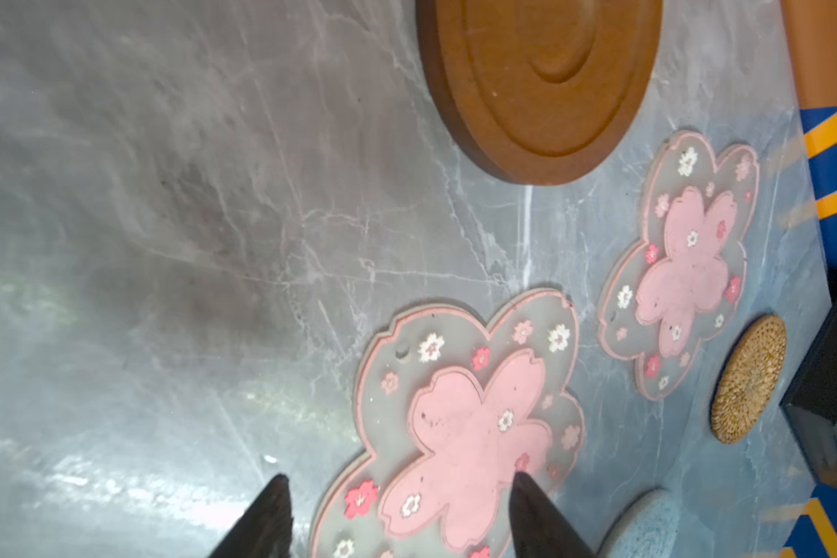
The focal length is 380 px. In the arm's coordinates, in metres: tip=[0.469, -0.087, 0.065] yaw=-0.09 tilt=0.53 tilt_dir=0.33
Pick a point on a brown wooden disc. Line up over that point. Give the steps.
Brown wooden disc: at (539, 29)
Spot straight below the gripper: (333, 398)
Offset right in the picture ≈ 0.077 m
Offset up in the picture ≈ 0.120 m
Picture right, in the arm's axes = (cos(yaw), sin(yaw)) = (cos(-0.09), sin(-0.09)) = (0.996, -0.090)
Picture up, in the arm's axes = (-sin(yaw), cos(yaw)) = (0.090, 0.996)
Move = offset right × picture right + offset up × picture up = 0.077 × (0.996, -0.090) + 0.120 × (0.090, 0.996) = (0.087, 0.113) m
Goal = tip + move = (0.469, -0.087) + (0.087, 0.113) = (0.556, 0.026) m
Distance to move = √(0.087² + 0.113²) = 0.143 m
Lined up already (within 0.02 m)? 0.143 ≥ 0.02, so no
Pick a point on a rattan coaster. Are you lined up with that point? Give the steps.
Rattan coaster: at (747, 382)
Spot straight below the gripper: (333, 398)
Offset right in the picture ≈ 0.345 m
Offset up in the picture ≈ -0.078 m (measured parallel to the ground, though from here the point appears above the landing spot)
Picture right, in the arm's axes = (cos(yaw), sin(yaw)) = (cos(-0.09), sin(-0.09)) = (0.996, -0.090)
Picture up, in the arm's axes = (-sin(yaw), cos(yaw)) = (0.090, 0.996)
Move = offset right × picture right + offset up × picture up = 0.345 × (0.996, -0.090) + (-0.078) × (0.090, 0.996) = (0.337, -0.109) m
Goal = tip + move = (0.469, -0.087) + (0.337, -0.109) = (0.806, -0.196) m
Distance to move = √(0.337² + (-0.109)²) = 0.354 m
Lined up (within 0.02 m)? 0.354 ≥ 0.02, so no
